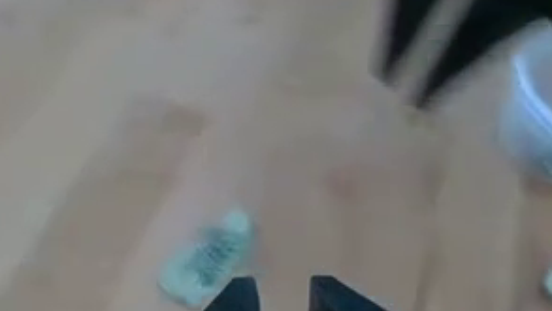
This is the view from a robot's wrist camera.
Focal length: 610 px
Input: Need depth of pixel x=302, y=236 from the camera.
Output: roughly 32.2 cm
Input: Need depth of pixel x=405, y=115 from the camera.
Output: roughly 39.7 cm
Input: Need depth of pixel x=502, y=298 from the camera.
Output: roughly 32.5 cm
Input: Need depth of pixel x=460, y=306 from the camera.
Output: roughly 31.7 cm
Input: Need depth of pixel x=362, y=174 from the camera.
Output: roughly 35.8 cm
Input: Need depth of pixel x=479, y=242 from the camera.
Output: roughly 34.5 cm
